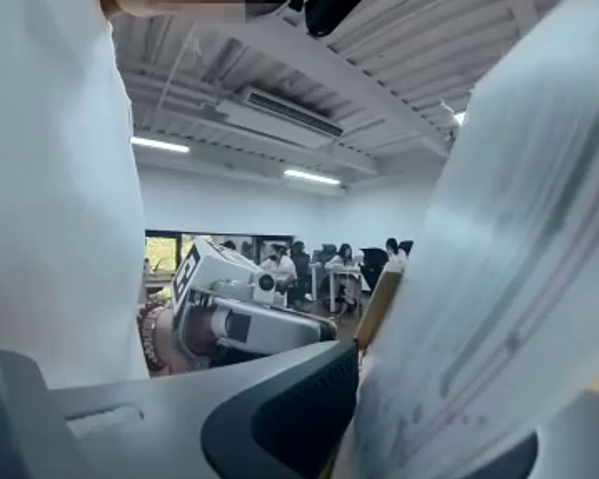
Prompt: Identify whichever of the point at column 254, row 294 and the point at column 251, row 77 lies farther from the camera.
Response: point at column 251, row 77

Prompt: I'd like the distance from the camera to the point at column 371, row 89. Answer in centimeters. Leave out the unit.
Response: 248

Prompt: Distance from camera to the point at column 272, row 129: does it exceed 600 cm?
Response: No.

